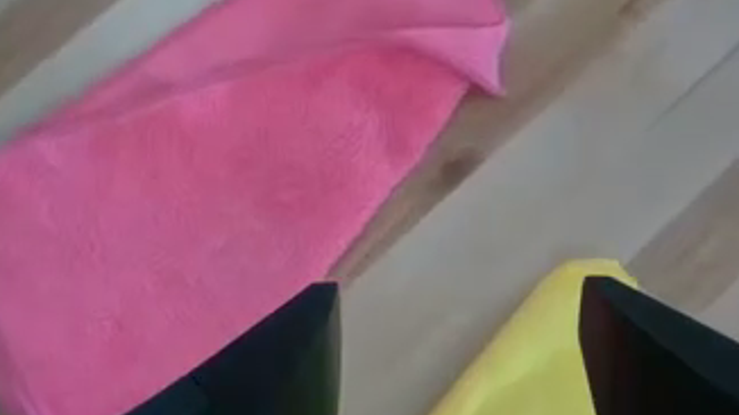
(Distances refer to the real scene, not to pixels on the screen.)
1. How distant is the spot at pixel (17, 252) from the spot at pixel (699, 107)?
approx. 340 mm
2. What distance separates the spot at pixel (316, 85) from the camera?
approx. 344 mm
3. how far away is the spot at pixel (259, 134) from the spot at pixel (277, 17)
approx. 58 mm
